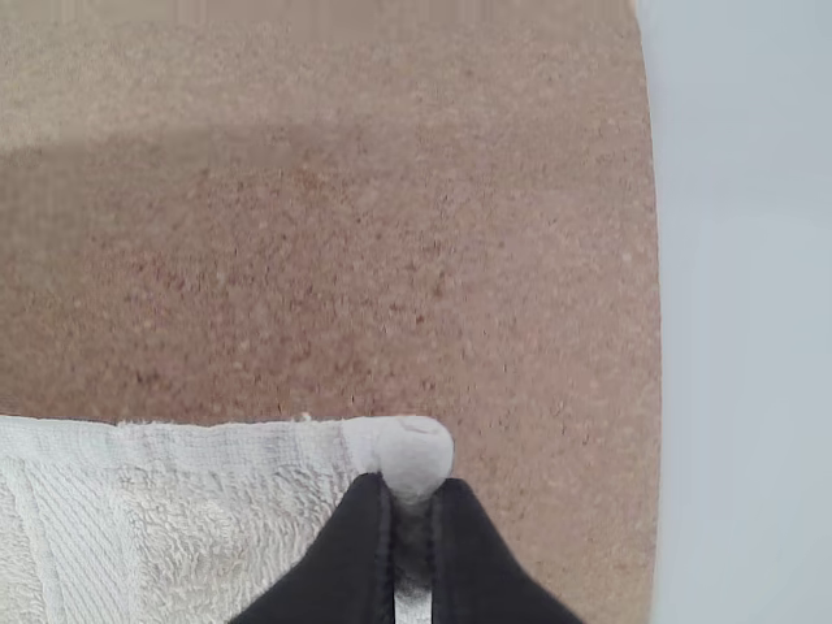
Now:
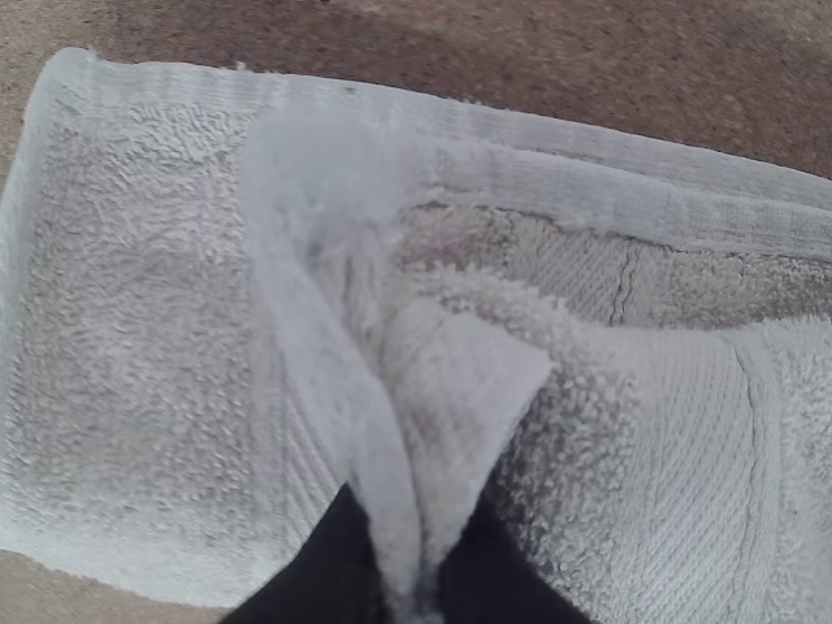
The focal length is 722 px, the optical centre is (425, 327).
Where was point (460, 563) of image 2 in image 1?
on the gripper
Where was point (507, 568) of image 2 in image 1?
on the gripper
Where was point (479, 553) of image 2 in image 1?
on the gripper
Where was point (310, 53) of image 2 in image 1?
out of view
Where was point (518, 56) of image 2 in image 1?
out of view
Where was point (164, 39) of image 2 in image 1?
out of view
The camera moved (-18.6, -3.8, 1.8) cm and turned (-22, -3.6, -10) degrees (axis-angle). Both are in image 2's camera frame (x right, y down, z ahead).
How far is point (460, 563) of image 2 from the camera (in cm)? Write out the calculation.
Match in image 1: it moves with the camera, so can't triangulate
Estimated depth ≈ 6.5 cm
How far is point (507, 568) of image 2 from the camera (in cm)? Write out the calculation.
Match in image 1: it moves with the camera, so can't triangulate
Estimated depth ≈ 6.3 cm
